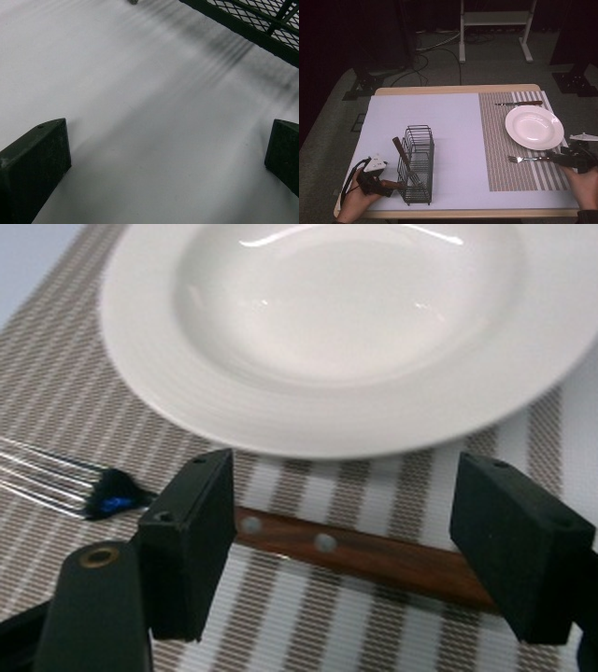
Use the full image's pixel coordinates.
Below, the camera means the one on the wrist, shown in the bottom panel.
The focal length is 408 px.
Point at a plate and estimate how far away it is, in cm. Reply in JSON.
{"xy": [357, 327], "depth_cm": 18.7}
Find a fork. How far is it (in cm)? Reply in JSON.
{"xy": [357, 551], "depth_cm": 13.5}
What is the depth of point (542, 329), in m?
0.143
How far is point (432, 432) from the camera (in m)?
0.126
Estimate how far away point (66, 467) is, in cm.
17.7
